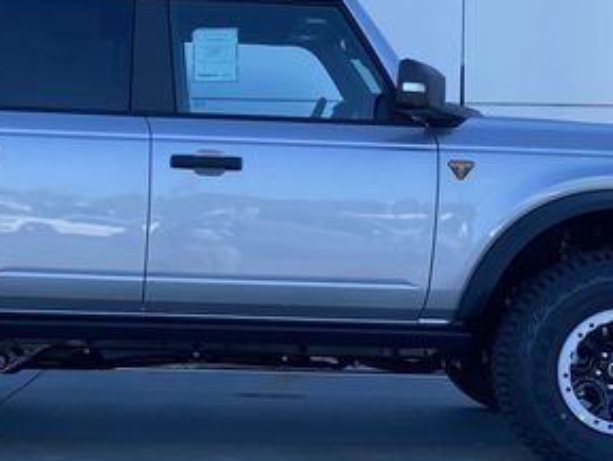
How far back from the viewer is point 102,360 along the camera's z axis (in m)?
7.08

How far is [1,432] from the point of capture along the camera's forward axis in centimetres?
790

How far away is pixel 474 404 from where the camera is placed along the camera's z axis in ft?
30.5

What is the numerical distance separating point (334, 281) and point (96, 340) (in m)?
1.12

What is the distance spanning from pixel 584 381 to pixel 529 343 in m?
0.32

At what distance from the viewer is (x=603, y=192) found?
6.72m

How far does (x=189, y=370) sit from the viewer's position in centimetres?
1055

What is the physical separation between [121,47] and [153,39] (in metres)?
0.15

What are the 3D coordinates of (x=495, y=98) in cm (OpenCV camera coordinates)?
(130, -91, 1057)

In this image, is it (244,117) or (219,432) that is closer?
(244,117)

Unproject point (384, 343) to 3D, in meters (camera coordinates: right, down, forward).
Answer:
(0.35, 0.51, 6.84)

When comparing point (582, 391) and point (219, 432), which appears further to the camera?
point (219, 432)

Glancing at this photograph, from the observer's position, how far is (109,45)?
681cm

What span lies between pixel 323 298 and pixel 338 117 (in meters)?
0.81

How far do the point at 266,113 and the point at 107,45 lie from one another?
79 centimetres

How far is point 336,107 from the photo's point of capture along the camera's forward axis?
6.81m

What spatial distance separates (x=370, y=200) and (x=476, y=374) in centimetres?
194

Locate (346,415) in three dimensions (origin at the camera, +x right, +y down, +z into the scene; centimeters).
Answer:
(23, 107, 882)

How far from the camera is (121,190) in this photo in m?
6.58

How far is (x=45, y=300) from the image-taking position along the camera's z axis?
264 inches
